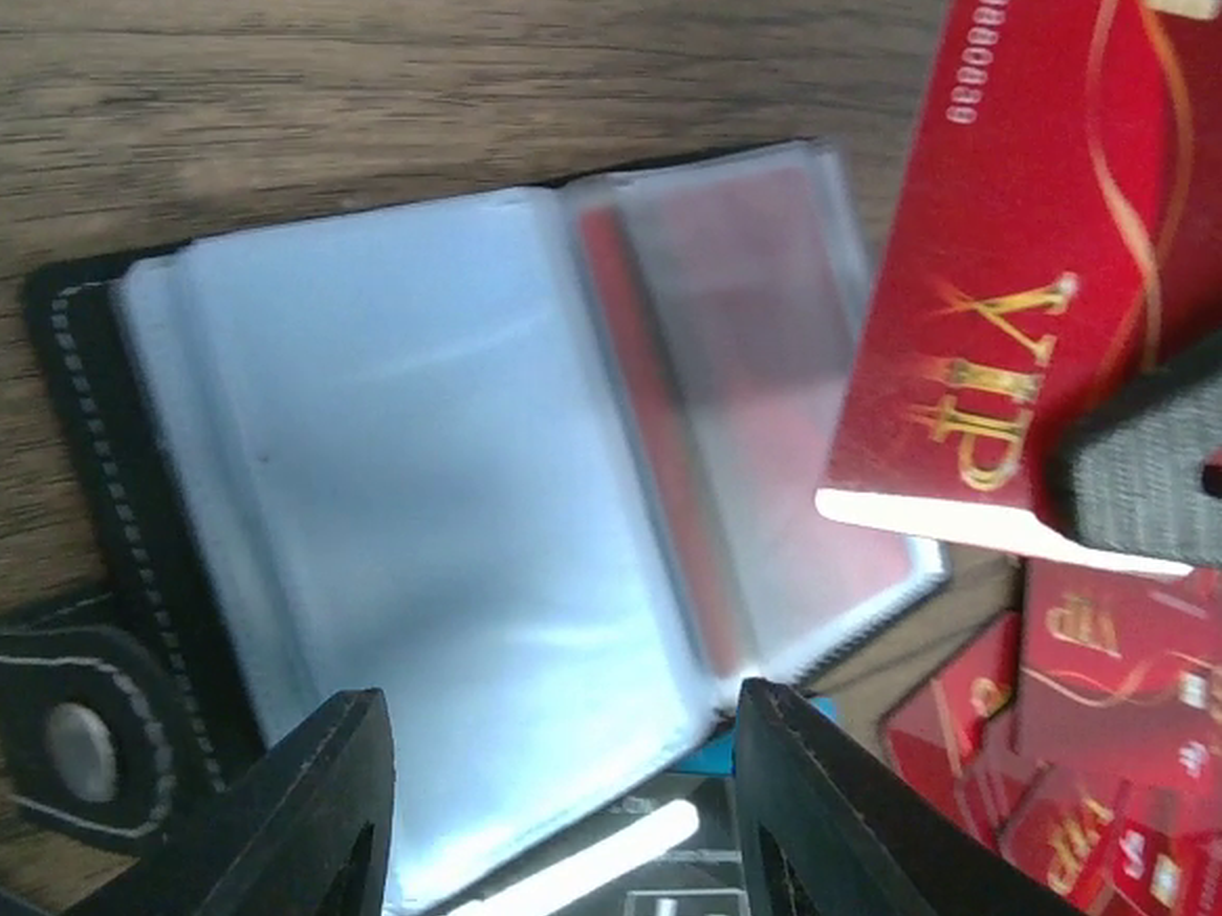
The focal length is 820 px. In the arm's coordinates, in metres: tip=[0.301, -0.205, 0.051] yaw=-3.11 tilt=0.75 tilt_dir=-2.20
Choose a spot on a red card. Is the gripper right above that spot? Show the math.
Red card: at (1122, 675)
Going straight down, the gripper lands at: (471, 699)
Gap right in the image: about 0.187 m
Gap up in the image: about -0.014 m (as if seen from straight overhead; perspective puts the point's pixel above the landing spot)
Image right, in the arm's axes = (cos(yaw), sin(yaw)) = (cos(-3.11), sin(-3.11)) = (-1.000, -0.032)
Image up, in the arm's axes = (-sin(yaw), cos(yaw)) = (0.032, -1.000)
Move = gap right * image right + gap up * image up = 0.187 * (-1.000, -0.032) + (-0.014) * (0.032, -1.000) = (-0.187, 0.008) m
Target = tip + move = (0.301, -0.205) + (-0.187, 0.008) = (0.114, -0.197) m
Length of the move = sqrt((-0.187)^2 + 0.008^2) = 0.187 m
Lined up (within 0.02 m)? 0.187 >= 0.02, so no
